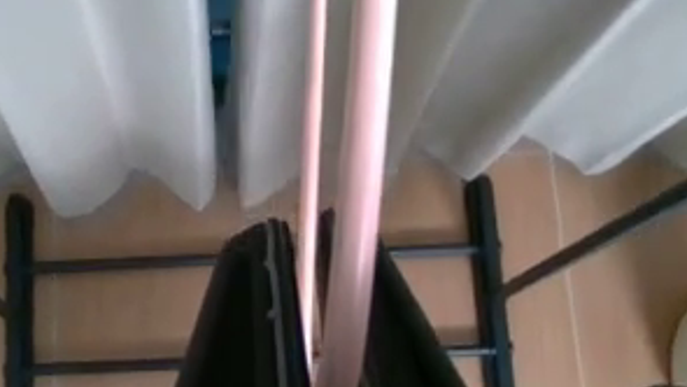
Looking through the camera, pixel (564, 38) is about 0.87 metres away.
The camera sees pixel (527, 66) at a depth of 0.96 metres.
In this image, the depth of pixel (119, 5) is roughly 0.76 metres.
Pixel (525, 250) has a depth from the camera of 1.32 metres.
The z-distance from the camera to pixel (112, 266) is 1.20 metres.
Pixel (641, 320) appears at a camera distance of 1.32 metres.
The vector from pixel (564, 38) to pixel (5, 241) has a length of 0.89 metres.
A string stretched from pixel (525, 250) to pixel (119, 5) would measure 0.82 metres.
